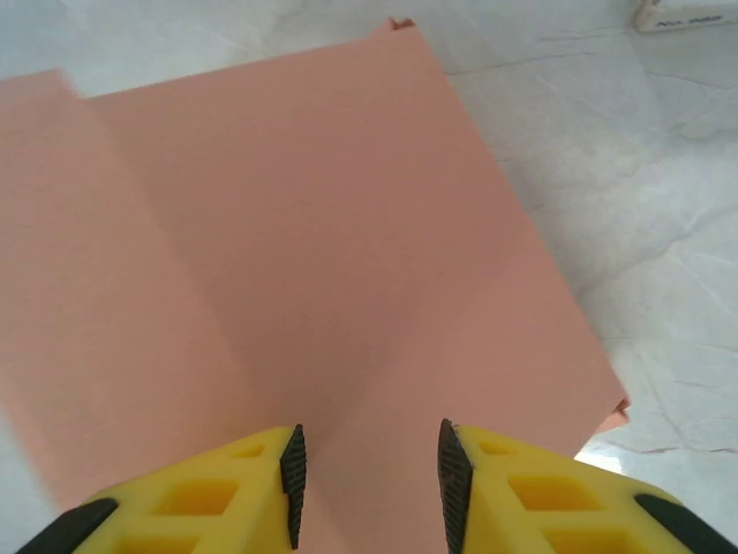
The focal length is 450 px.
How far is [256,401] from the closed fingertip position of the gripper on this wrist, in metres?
0.03

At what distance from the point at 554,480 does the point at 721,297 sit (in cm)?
14.6

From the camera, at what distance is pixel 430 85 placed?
0.14m

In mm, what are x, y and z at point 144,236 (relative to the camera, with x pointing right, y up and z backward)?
(-49, 10, -102)

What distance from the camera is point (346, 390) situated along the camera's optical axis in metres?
0.11

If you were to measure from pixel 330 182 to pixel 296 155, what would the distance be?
0.01 meters

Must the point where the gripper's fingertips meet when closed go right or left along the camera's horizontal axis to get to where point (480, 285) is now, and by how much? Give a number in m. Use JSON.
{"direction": "right", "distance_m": 0.032}

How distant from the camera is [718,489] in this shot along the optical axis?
18.0cm

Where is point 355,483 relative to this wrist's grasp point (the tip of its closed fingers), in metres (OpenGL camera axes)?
(-0.003, -0.013, -0.012)

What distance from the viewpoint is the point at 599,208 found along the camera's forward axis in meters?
0.18

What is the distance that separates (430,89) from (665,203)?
0.10m

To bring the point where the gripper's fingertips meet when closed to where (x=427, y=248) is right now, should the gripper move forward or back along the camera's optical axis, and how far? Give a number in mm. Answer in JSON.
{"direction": "forward", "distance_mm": 35}

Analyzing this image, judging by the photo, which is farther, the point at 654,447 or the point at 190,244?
the point at 654,447

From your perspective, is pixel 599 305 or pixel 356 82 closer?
pixel 356 82

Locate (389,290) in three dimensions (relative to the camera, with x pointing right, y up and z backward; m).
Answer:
(0.007, -0.003, -0.121)

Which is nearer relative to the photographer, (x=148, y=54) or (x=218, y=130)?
(x=218, y=130)

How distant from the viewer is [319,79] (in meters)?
0.13

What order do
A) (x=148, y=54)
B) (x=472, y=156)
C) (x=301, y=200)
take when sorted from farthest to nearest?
(x=148, y=54), (x=472, y=156), (x=301, y=200)

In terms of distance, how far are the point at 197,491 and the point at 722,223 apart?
190 millimetres

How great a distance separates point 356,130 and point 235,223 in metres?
0.04

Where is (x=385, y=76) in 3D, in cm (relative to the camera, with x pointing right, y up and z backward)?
(0.7, 6.2, -13.8)

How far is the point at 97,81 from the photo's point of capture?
23.8cm

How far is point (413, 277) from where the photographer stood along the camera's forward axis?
124 mm

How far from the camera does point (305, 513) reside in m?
0.10

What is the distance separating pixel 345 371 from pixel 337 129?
66 mm

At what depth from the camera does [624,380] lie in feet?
0.60

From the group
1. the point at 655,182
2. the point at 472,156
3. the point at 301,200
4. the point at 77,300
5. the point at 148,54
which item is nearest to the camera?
the point at 77,300
